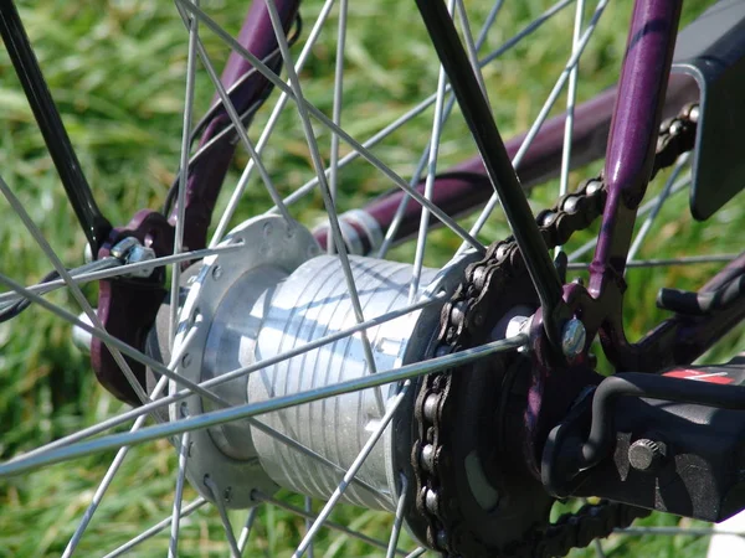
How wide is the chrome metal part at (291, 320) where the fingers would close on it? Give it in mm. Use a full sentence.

In reality, the chrome metal part at (291, 320) is 92 millimetres wide.

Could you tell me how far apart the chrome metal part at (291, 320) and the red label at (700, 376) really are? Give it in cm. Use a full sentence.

Between the chrome metal part at (291, 320) and the red label at (700, 376), the distance is 14.7 centimetres.

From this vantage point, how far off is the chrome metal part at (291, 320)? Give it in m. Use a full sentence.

Measured from the camera, the chrome metal part at (291, 320) is 0.672 metres away.

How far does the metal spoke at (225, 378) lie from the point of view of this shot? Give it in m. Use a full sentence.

Relative to the camera, the metal spoke at (225, 378) sits at a depth of 0.628 metres.

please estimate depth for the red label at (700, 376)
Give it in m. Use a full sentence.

The red label at (700, 376) sits 0.656 metres from the camera.

